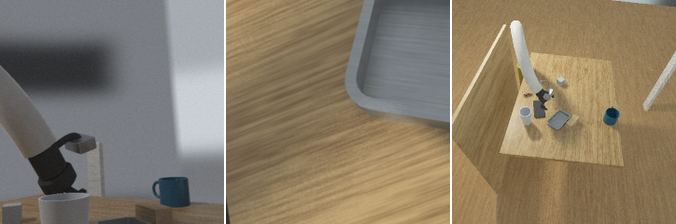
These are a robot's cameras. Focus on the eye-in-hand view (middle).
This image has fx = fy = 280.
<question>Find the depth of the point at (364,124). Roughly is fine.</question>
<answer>19 centimeters.</answer>
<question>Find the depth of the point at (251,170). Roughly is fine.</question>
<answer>21 centimeters.</answer>
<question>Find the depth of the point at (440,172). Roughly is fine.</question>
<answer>16 centimeters.</answer>
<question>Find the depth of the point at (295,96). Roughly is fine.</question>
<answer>21 centimeters.</answer>
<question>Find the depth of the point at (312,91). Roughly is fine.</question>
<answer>21 centimeters.</answer>
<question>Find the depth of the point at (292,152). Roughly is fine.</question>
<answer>20 centimeters.</answer>
